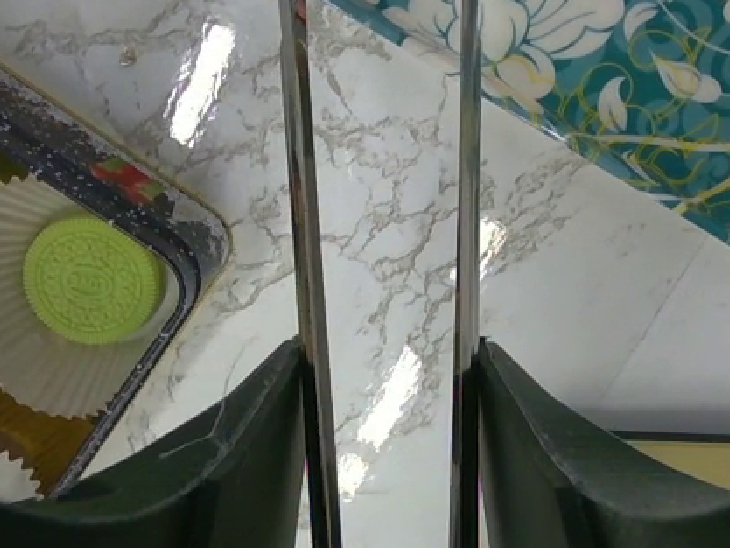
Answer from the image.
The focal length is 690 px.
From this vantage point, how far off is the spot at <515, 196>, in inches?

around 9.1 in

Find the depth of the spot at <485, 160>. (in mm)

around 228 mm

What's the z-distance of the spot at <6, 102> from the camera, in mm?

around 198 mm

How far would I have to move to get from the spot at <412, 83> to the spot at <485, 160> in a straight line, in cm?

around 3.5 cm

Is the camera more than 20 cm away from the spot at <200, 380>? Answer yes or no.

yes

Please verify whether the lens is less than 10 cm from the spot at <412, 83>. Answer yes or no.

no

